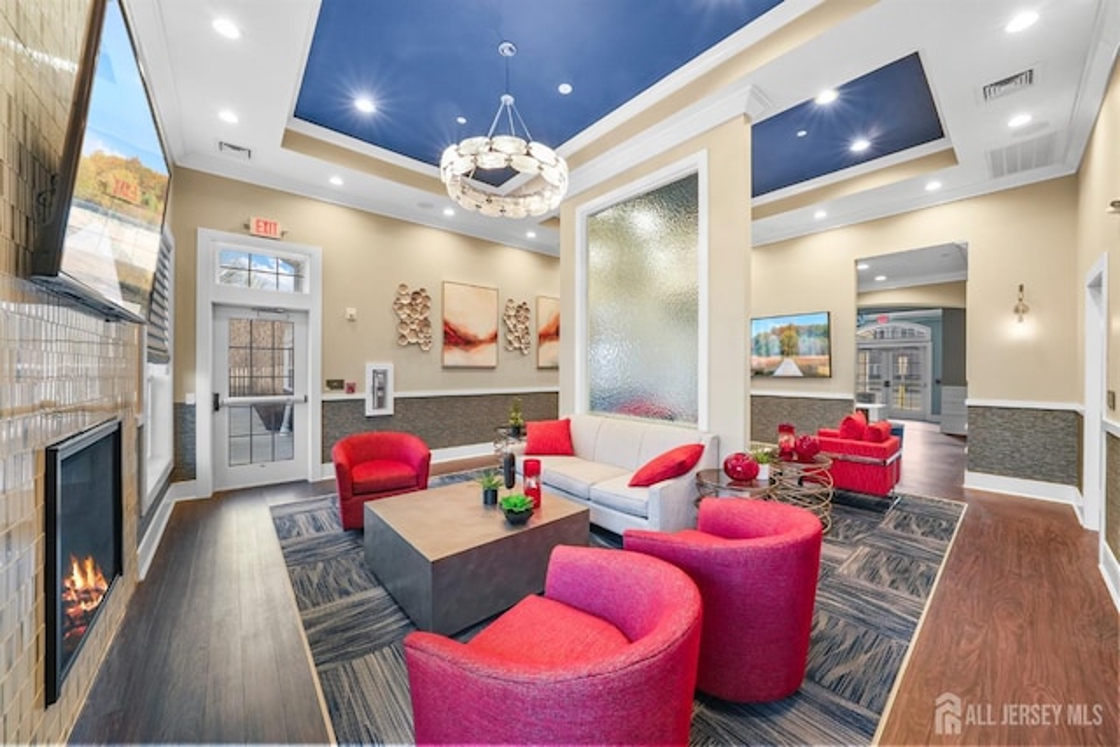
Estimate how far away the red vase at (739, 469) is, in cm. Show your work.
Opposite edges: (723, 467), (759, 467)
Actual span ≈ 22.7 cm
Span in the image = 759 - 723 = 36 px
Focal length ≈ 450 px
Depth = focal length * actual span / span in the image = 450 * 22.7 / 36 = 283.8 cm
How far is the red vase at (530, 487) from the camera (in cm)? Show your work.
Opposite edges: (534, 458), (535, 509)
Actual span ≈ 32.0 cm
Span in the image = sqrt((535 - 534)^2 + (509 - 458)^2) = 51 px
Depth = focal length * actual span / span in the image = 450 * 32.0 / 51 = 282.4 cm
